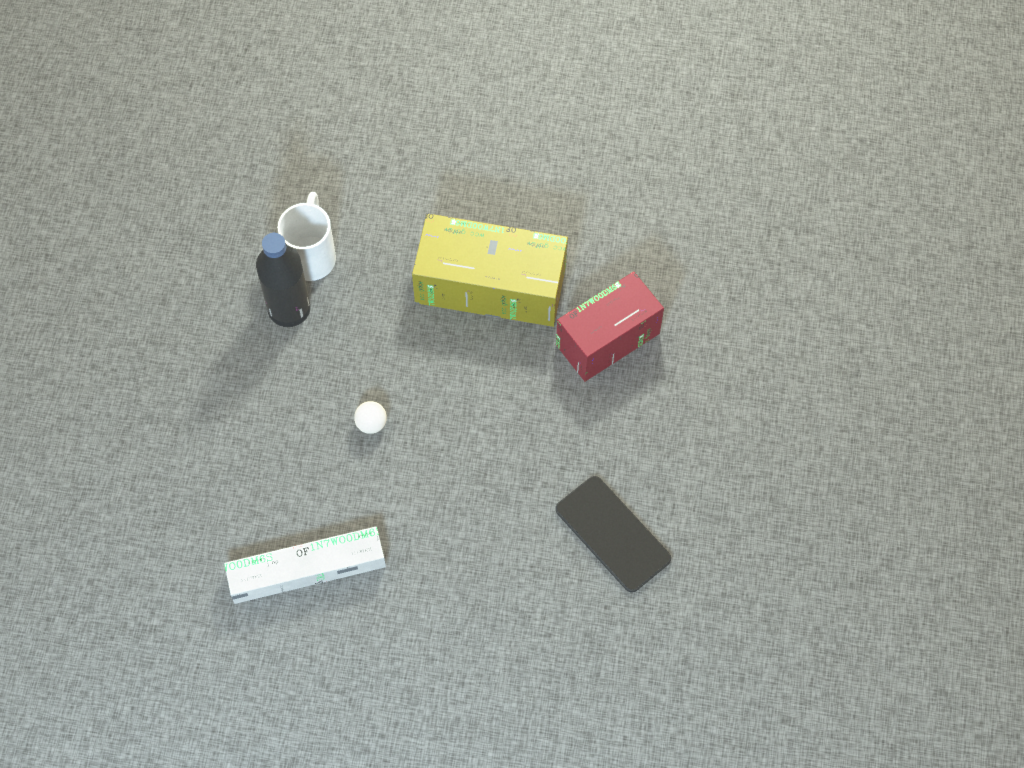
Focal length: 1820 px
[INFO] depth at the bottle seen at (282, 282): 237 cm
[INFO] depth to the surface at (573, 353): 243 cm
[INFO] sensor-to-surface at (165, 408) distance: 244 cm
